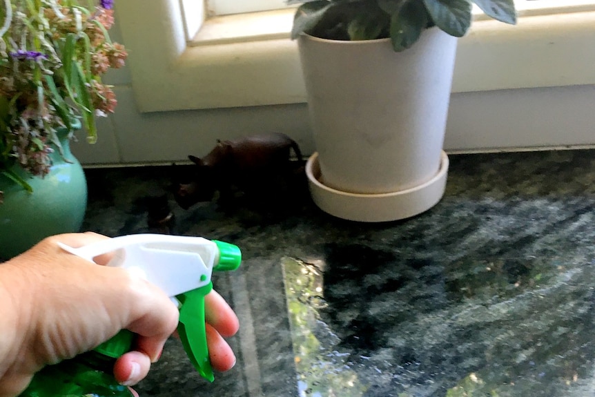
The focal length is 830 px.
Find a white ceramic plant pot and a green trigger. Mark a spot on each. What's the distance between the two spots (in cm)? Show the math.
White ceramic plant pot: at (378, 113), depth ≈ 74.1 cm
Green trigger: at (195, 329), depth ≈ 58.2 cm
Difference across the image ≈ 22.0 cm
Depth difference = 74.1 - 58.2 = 15.9 cm
Straight-line distance = sqrt(difference across the image^2 + depth difference^2) = sqrt(22.0^2 + 15.9^2) = 27.1 cm
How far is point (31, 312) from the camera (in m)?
0.502
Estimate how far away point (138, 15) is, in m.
0.852
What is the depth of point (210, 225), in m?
0.828
